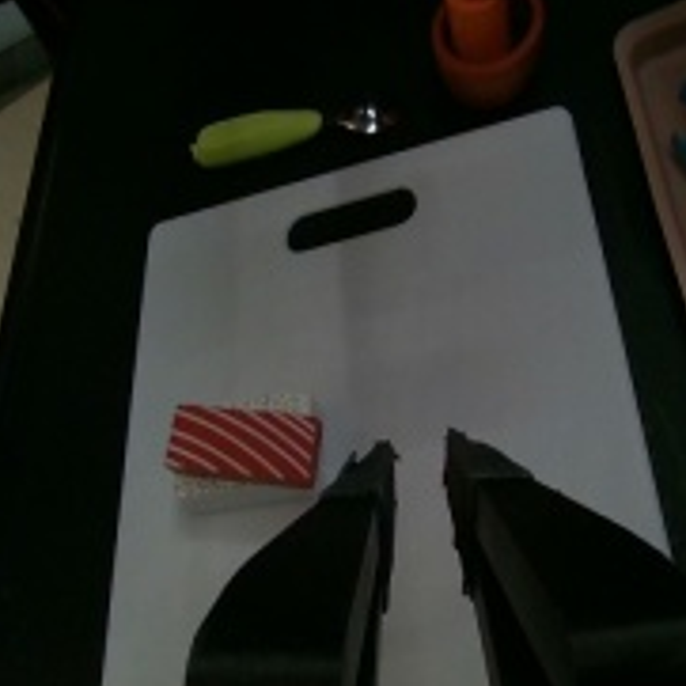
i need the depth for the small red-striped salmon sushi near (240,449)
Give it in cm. Around 29.0 centimetres.
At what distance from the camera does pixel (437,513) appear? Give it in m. Around 0.283 metres.
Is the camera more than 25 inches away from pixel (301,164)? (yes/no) No.
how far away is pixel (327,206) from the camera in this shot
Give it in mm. Around 377 millimetres.
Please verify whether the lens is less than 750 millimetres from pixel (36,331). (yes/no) Yes.
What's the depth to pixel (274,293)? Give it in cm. Around 36.4 centimetres.
